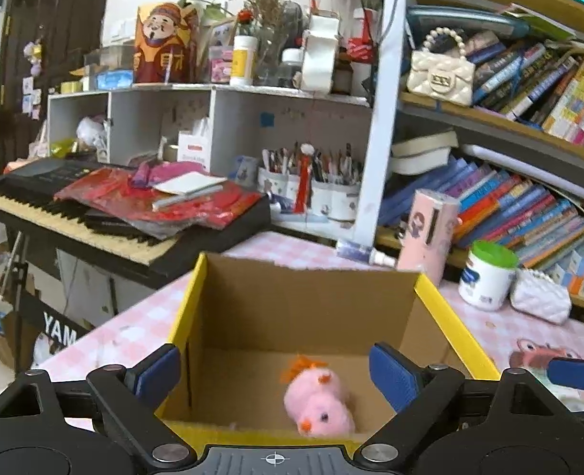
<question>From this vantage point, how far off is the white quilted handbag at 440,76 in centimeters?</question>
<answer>About 55.7 centimeters.</answer>
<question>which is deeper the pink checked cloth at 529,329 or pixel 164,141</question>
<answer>Pixel 164,141.</answer>
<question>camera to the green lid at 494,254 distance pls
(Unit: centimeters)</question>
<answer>About 53.2 centimeters.</answer>
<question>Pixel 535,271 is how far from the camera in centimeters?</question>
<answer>About 62.4 centimeters.</answer>
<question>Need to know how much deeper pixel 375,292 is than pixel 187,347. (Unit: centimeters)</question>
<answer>About 9.9 centimeters.</answer>
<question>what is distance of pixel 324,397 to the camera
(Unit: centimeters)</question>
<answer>About 26.7 centimeters.</answer>
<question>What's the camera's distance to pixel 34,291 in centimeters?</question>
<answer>About 114.1 centimeters.</answer>
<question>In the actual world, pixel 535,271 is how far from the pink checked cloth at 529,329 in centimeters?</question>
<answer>About 18.6 centimeters.</answer>
